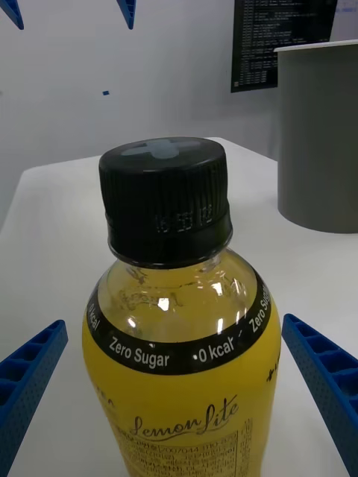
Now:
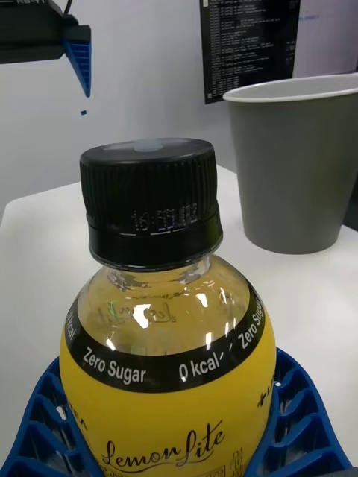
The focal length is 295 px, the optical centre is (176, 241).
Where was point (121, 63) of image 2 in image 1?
[148, 49]
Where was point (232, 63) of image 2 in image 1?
[262, 57]
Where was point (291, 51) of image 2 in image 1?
hidden
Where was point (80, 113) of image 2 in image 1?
[103, 93]
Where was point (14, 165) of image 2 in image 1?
[32, 143]
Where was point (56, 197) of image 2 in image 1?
[75, 168]
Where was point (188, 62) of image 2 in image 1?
[216, 54]
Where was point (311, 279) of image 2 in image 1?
[356, 257]
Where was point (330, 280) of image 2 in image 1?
out of view
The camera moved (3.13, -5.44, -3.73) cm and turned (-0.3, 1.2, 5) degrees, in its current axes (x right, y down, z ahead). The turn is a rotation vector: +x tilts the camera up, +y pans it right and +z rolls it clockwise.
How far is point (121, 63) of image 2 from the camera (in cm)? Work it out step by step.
In image 1: (148, 49)
Lens distortion: too large to triangulate
Estimated depth ≈ 157.8 cm
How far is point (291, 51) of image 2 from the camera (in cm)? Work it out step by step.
In image 1: hidden, so can't triangulate
Estimated depth ≈ 168.0 cm
